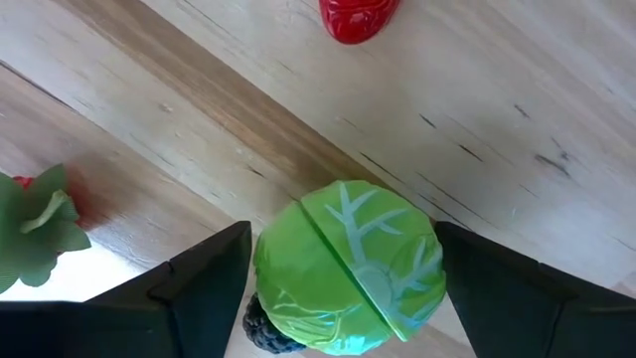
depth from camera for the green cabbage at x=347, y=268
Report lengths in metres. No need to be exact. It's 0.08 metres away.
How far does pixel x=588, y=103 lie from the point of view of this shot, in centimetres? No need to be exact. Somewhere near 10 centimetres.
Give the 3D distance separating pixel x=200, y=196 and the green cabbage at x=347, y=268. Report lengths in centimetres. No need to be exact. That's roughly 7 centimetres.
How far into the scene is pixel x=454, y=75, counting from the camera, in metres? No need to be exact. Roughly 0.10 metres from the viewpoint.
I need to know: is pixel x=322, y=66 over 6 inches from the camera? no
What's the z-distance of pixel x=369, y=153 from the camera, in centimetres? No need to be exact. Roughly 11 centimetres.
